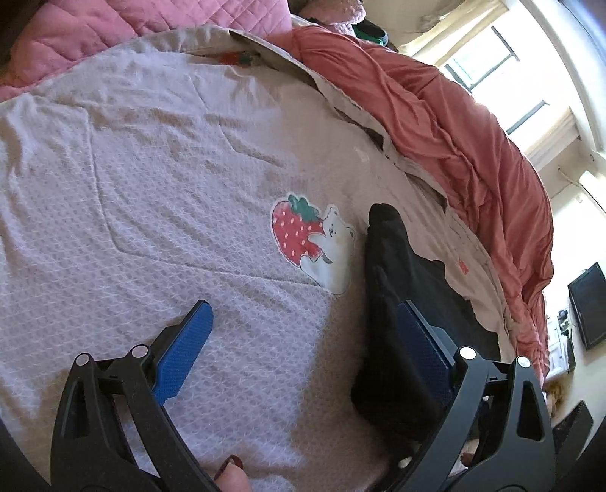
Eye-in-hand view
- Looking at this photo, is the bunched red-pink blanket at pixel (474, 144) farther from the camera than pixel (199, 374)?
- Yes
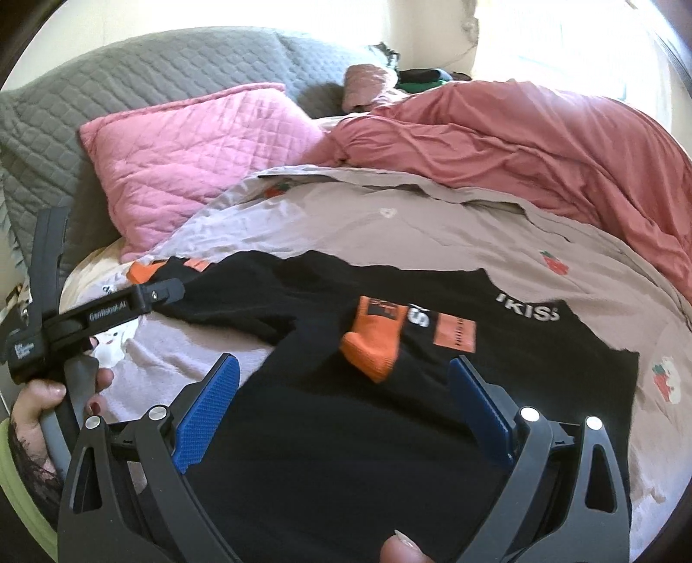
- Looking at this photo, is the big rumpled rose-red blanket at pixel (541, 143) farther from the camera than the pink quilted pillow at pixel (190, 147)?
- No
